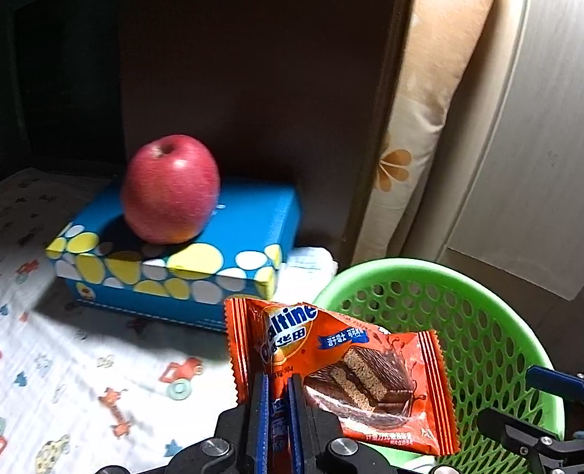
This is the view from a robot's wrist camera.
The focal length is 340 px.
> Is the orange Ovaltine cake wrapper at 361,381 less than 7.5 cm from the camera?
no
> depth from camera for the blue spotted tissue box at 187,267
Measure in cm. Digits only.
24.9
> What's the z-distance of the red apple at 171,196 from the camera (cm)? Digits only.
23.4
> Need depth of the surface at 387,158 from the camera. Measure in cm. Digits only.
63.2
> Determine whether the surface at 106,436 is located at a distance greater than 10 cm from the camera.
yes
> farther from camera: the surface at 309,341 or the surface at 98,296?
surface at 98,296
